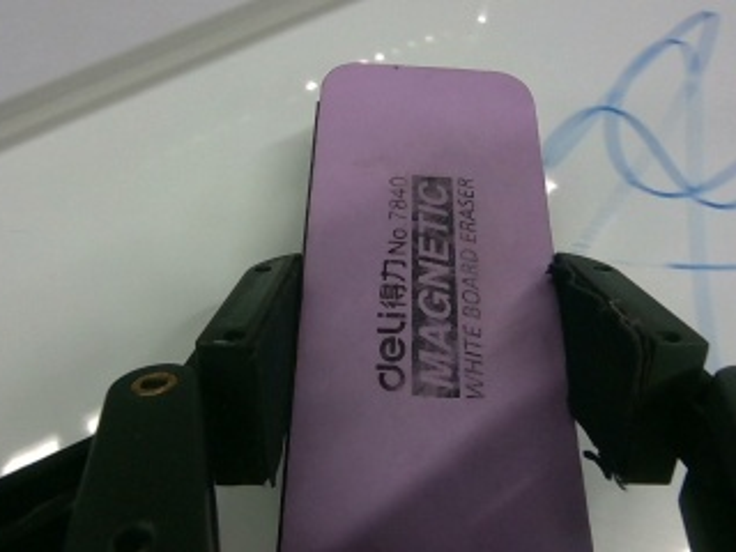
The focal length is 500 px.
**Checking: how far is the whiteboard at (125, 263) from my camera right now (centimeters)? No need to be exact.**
Maybe 13 centimeters.

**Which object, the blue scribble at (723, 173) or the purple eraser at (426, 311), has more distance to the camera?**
The blue scribble is the farther one.

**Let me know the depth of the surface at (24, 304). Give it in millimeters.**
It's about 130 millimeters away.

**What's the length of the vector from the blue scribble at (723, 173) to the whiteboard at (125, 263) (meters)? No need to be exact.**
0.17 meters or so.

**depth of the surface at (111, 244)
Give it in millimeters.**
Roughly 137 millimeters.

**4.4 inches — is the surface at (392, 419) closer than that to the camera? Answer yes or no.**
Yes

